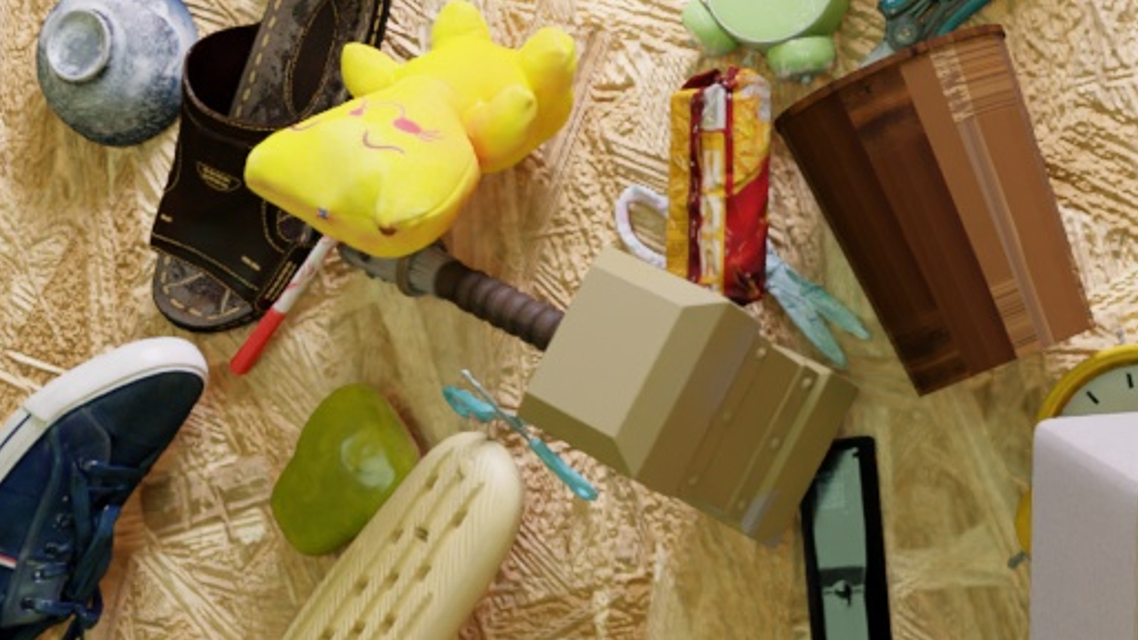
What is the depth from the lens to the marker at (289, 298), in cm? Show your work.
Edges: (331, 237), (233, 374)
Real span across the line of sight ~ 10.4 cm
Span in the image = sqrt((331 - 233)**2 + (374 - 237)**2) = 168 px
Focal length ~ 2030 px
Depth = focal length * real span / span in the image = 2030 * 10.4 / 168 = 125.7 cm
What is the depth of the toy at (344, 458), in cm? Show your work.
Edges: (393, 405), (282, 534)
Real span across the line of sight ~ 10.4 cm
Span in the image = sqrt((393 - 282)**2 + (534 - 405)**2) = 170 px
Depth = focal length * real span / span in the image = 2030 * 10.4 / 170 = 124.2 cm
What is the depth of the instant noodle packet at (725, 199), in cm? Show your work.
Edges: (727, 66), (718, 293)
Real span across the line of sight ~ 12.7 cm
Span in the image = sqrt((727 - 718)**2 + (293 - 66)**2) = 227 px
Depth = focal length * real span / span in the image = 2030 * 12.7 / 227 = 113.6 cm
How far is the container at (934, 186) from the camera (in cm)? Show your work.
Edges: (878, 59), (993, 370)
Real span across the line of sight ~ 17.8 cm
Span in the image = sqrt((993 - 878)**2 + (370 - 59)**2) = 332 px
Depth = focal length * real span / span in the image = 2030 * 17.8 / 332 = 108.8 cm
